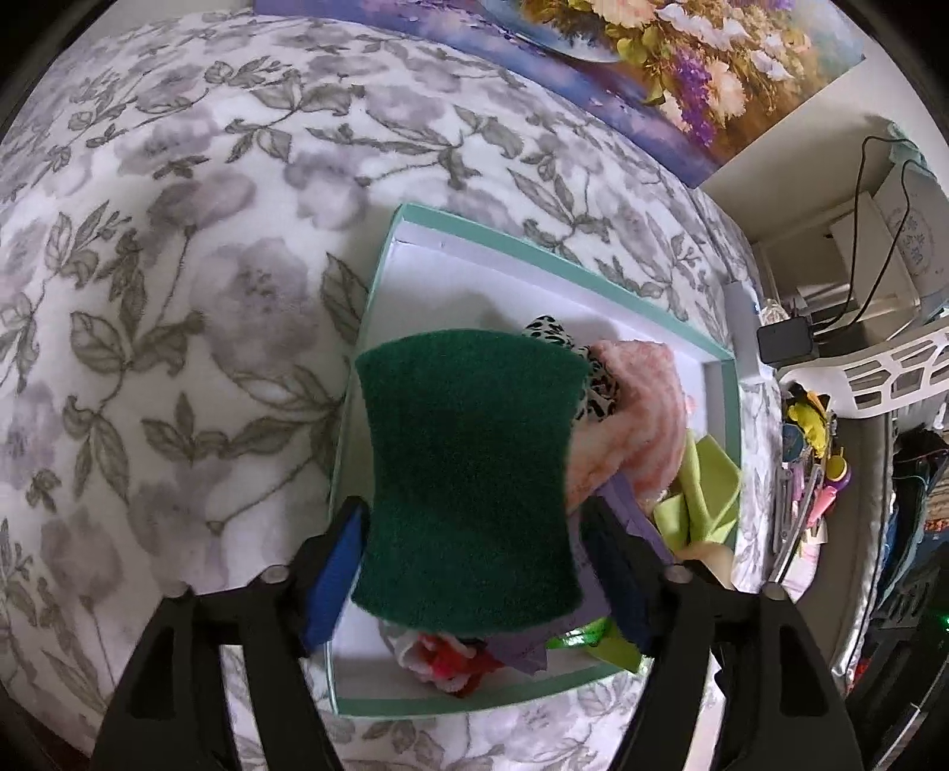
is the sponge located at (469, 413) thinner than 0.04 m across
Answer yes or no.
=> no
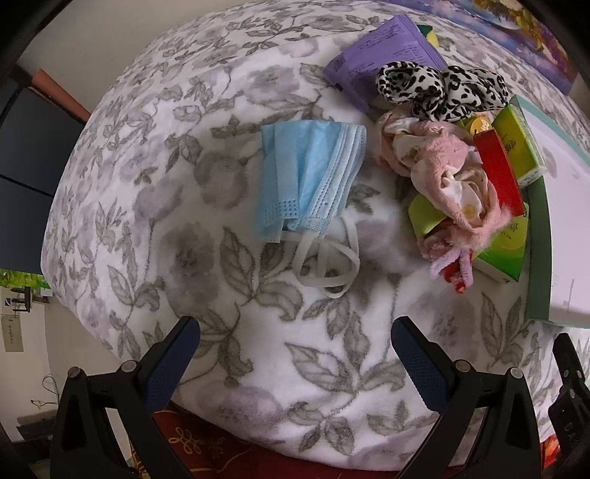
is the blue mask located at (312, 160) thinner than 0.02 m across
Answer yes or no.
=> no
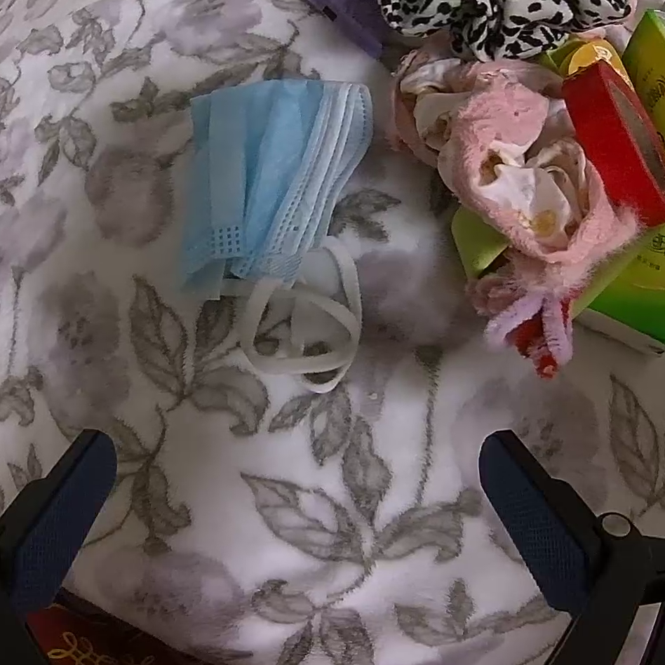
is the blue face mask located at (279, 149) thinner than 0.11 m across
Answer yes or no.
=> yes
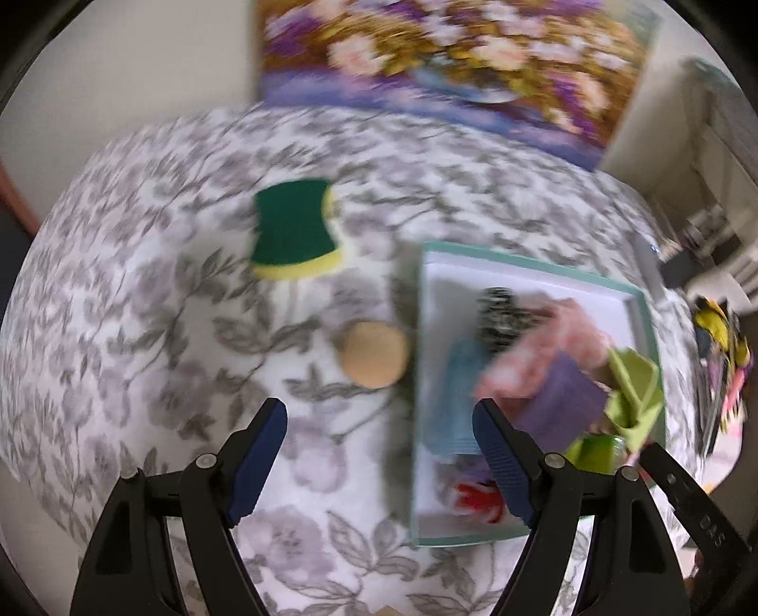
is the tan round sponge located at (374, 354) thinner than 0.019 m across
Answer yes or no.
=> no
